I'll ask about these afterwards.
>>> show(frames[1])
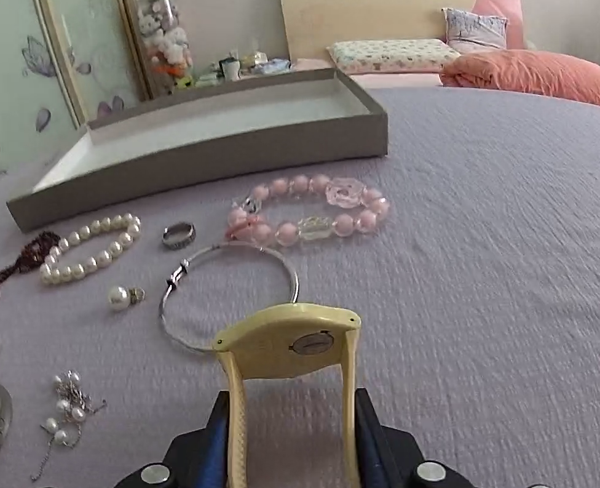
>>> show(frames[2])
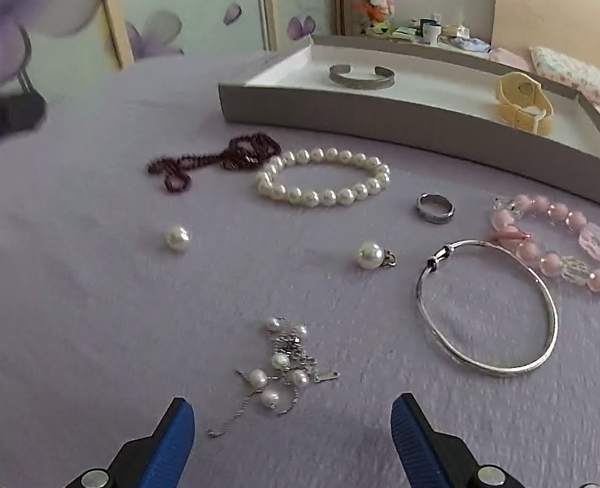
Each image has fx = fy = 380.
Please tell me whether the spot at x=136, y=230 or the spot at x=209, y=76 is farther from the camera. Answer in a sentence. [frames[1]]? Between the spot at x=136, y=230 and the spot at x=209, y=76, the more distant from the lens is the spot at x=209, y=76.
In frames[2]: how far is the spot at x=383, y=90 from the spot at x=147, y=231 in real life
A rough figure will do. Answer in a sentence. The spot at x=147, y=231 and the spot at x=383, y=90 are 255 millimetres apart.
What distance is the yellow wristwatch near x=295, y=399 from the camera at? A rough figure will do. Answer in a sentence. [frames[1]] Relative to the camera, the yellow wristwatch near x=295, y=399 sits at a depth of 133 millimetres.
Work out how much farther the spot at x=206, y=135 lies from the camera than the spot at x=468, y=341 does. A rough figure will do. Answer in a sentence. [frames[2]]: The spot at x=206, y=135 is more remote from the camera than the spot at x=468, y=341 by 147 millimetres.
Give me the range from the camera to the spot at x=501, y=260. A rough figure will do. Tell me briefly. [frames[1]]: The spot at x=501, y=260 sits 181 millimetres from the camera.
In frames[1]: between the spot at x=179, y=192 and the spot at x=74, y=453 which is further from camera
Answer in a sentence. In terms of distance to the camera, between the spot at x=179, y=192 and the spot at x=74, y=453 the larger belongs to the spot at x=179, y=192.
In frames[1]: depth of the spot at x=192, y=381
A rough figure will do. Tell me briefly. The scene depth at the spot at x=192, y=381 is 144 millimetres.
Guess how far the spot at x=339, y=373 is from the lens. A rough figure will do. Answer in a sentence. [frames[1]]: Measured from the camera, the spot at x=339, y=373 is 140 millimetres away.
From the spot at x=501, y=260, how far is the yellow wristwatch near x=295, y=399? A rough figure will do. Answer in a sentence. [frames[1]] As the crow flies, the spot at x=501, y=260 to the yellow wristwatch near x=295, y=399 is 129 millimetres.
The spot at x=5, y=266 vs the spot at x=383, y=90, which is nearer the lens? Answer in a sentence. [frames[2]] Looking at the spot at x=5, y=266 and the spot at x=383, y=90, what sits nearer the lens is the spot at x=5, y=266.
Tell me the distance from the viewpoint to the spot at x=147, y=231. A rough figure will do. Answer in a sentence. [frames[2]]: The camera is separated from the spot at x=147, y=231 by 202 millimetres.
